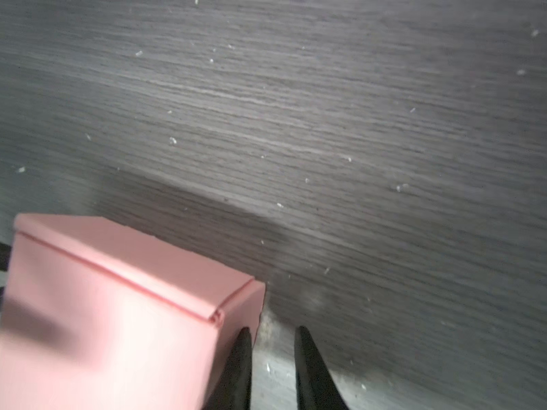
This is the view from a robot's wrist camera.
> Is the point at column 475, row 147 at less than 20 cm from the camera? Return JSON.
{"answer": true}
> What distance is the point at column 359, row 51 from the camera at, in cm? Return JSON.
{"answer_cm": 10.4}
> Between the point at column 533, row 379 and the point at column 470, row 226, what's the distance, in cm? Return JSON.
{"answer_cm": 5.9}
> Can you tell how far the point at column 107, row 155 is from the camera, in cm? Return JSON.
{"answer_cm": 13.9}
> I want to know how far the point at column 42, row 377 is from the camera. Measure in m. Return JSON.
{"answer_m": 0.094}
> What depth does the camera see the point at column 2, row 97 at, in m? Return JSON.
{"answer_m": 0.161}
